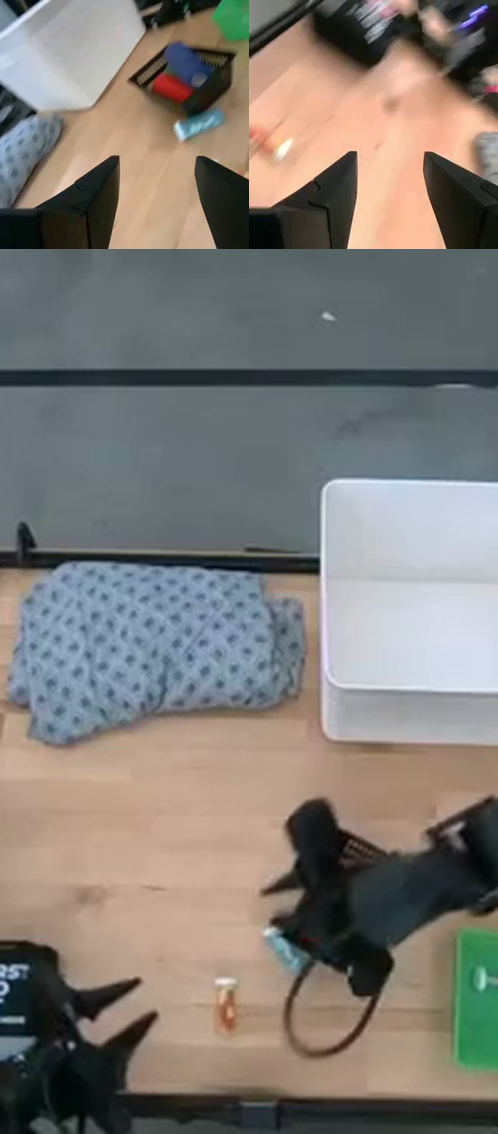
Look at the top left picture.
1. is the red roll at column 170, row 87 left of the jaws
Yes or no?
No
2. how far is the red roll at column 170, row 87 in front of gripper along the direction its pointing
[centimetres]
24.7 cm
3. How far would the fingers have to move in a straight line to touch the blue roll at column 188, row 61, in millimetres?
260 mm
